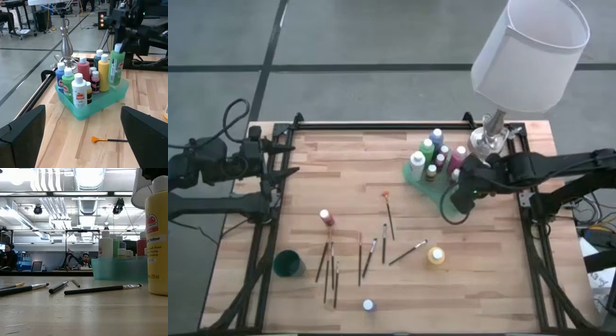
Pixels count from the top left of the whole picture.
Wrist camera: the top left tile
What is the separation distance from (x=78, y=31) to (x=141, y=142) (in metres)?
3.256

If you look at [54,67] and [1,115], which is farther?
[1,115]

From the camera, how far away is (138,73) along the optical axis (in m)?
0.659

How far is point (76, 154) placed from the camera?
400 mm

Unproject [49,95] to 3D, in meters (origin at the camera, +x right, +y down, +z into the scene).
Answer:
(-0.134, 0.043, 0.579)

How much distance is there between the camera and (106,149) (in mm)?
407

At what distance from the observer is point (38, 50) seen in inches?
107.18

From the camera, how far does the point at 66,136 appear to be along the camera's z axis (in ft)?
1.446

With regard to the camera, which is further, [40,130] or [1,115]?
[1,115]

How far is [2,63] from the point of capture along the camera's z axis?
242.8 cm

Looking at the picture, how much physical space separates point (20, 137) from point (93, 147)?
385mm

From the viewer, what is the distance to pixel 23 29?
3498 millimetres

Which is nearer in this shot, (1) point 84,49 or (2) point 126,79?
(2) point 126,79

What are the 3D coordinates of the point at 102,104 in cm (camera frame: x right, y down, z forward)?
(6.2, 7.0, 51.4)

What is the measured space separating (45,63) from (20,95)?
2.479 feet

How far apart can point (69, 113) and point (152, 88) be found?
323mm

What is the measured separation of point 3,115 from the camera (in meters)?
1.566
